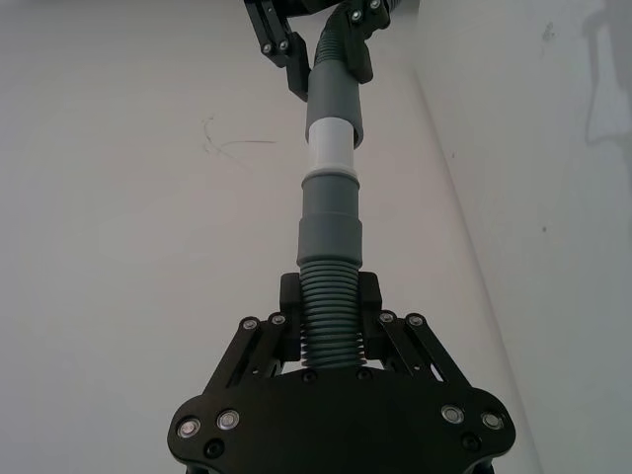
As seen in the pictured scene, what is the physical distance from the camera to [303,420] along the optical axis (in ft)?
0.321

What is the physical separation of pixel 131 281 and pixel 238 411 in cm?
52.8

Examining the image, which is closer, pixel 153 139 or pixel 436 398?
pixel 436 398

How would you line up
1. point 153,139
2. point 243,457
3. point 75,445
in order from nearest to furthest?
point 243,457 → point 75,445 → point 153,139

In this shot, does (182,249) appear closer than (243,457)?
No

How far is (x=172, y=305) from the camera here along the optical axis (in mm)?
557

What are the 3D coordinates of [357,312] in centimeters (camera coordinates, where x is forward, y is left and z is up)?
(15.5, -1.7, -2.9)

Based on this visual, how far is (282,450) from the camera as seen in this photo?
0.090m

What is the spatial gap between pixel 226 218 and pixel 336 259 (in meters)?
0.480

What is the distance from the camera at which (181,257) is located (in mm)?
585

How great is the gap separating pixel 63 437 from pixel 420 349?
541 mm

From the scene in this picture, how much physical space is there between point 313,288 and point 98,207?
0.571m

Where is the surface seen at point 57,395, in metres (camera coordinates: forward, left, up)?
(0.504, 0.337, -0.206)

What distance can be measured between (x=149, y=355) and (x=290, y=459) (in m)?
0.506

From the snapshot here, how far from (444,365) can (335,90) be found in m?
0.136

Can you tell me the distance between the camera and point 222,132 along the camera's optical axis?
677 mm

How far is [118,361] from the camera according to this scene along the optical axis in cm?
52.4

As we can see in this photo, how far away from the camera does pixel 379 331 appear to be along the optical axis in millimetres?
144

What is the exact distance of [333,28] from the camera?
0.210 meters

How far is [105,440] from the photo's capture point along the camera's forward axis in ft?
1.599

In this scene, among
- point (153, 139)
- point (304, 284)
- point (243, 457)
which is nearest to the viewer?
point (243, 457)

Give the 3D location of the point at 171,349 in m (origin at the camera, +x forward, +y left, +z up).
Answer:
(0.534, 0.198, -0.152)

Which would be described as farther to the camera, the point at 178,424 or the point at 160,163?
the point at 160,163
